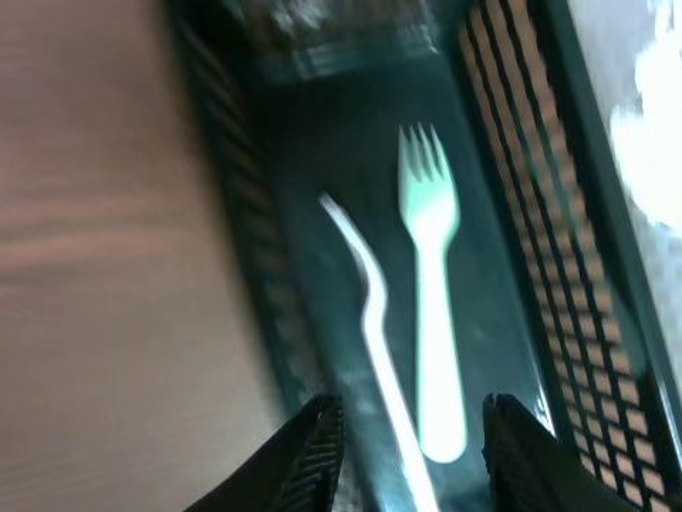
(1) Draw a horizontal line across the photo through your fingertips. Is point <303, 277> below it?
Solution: No.
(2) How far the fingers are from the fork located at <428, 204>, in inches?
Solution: 5.8 inches.
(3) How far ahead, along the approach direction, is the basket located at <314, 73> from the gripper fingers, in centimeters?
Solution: 16.8 centimeters.
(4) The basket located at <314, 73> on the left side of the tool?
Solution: Yes.
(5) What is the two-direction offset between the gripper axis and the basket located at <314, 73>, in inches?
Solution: 1.7 inches left, 2.1 inches up.
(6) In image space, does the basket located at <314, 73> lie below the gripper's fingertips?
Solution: No.
